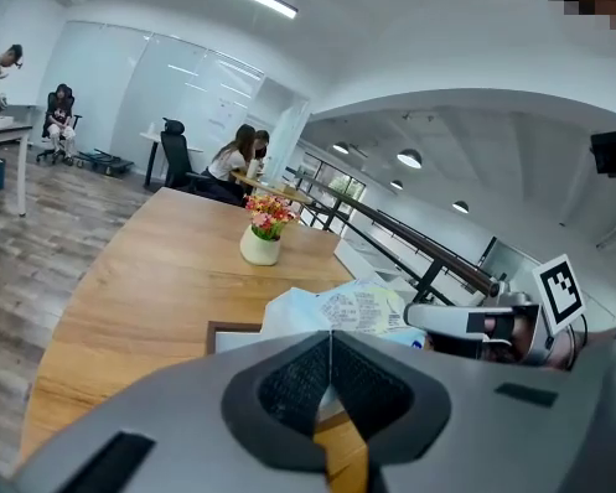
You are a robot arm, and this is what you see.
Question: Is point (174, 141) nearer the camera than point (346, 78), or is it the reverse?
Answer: Point (174, 141)

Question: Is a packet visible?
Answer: Yes

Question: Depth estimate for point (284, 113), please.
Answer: ~3.18 metres

